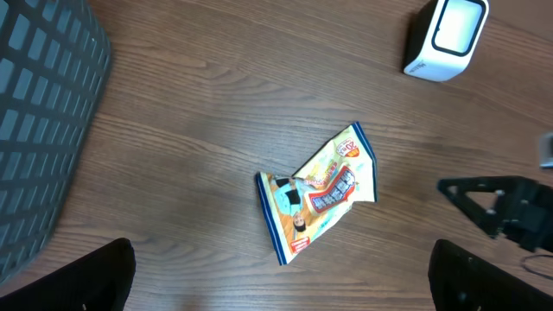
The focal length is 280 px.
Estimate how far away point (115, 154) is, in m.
0.417
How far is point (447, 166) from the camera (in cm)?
51.2
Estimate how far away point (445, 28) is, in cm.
43.5
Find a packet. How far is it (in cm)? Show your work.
Position in the image: (308, 199)
Edges: (266, 221), (376, 163)
Apparent size = sqrt((376 - 266)^2 + (221 - 163)^2) = 124 px
Real size: about 19.7 cm
Depth = focal length * real size / apparent size = 280 * 19.7 / 124 = 44.5 cm
